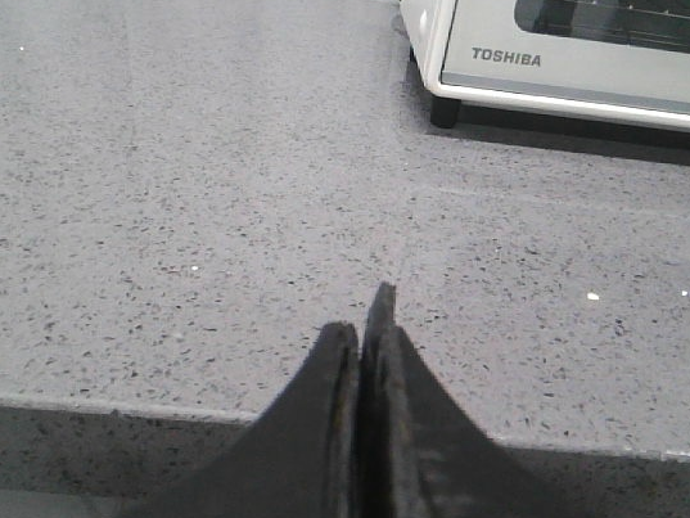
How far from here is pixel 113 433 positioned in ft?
0.601

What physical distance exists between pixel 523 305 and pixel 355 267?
67 millimetres

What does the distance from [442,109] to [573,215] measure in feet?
0.363

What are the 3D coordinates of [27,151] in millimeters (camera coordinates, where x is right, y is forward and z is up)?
(-147, 299, 50)

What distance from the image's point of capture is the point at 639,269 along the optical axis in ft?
0.898

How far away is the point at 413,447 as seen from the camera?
0.076m

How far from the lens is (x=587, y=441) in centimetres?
18.9

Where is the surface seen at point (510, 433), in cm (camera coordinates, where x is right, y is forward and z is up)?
(4.9, 18.8, -5.1)

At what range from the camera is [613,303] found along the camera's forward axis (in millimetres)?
249

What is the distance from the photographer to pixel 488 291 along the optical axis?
0.247 m

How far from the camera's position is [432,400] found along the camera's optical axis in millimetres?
90

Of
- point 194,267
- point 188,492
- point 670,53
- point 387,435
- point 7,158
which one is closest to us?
point 188,492

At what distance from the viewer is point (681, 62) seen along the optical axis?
13.97 inches

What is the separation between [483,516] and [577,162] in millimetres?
340

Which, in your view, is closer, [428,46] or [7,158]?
[7,158]

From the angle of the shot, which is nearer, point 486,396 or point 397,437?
point 397,437

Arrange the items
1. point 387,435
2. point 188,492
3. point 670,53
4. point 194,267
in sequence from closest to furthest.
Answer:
1. point 188,492
2. point 387,435
3. point 194,267
4. point 670,53

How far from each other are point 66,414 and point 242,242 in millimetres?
97

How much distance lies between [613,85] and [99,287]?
301 mm

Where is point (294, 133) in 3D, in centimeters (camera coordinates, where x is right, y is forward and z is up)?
(-2.9, 35.7, 7.2)

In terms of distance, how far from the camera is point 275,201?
288 millimetres

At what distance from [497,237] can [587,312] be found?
0.057 metres

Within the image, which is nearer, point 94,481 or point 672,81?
point 94,481
